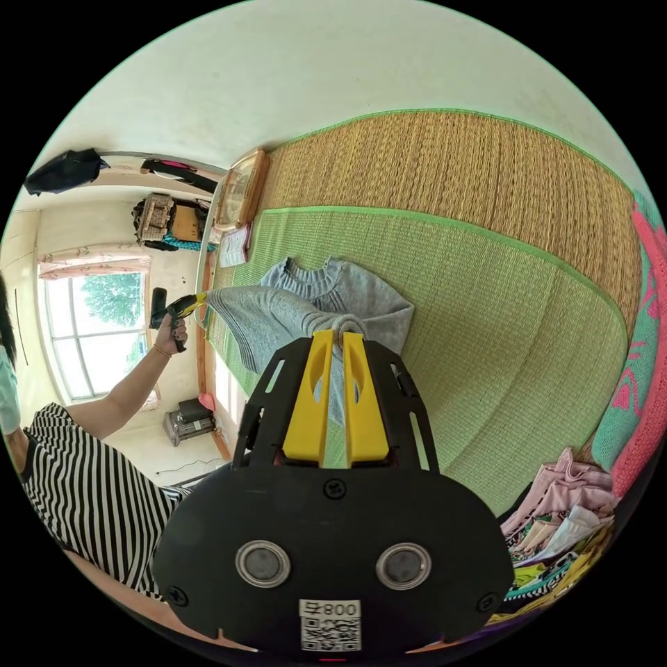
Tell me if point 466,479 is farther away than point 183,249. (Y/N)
N
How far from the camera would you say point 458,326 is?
about 29.9 centimeters
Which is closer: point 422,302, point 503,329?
point 503,329
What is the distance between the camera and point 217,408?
about 309.7 centimeters
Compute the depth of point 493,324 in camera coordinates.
about 25.9 centimeters
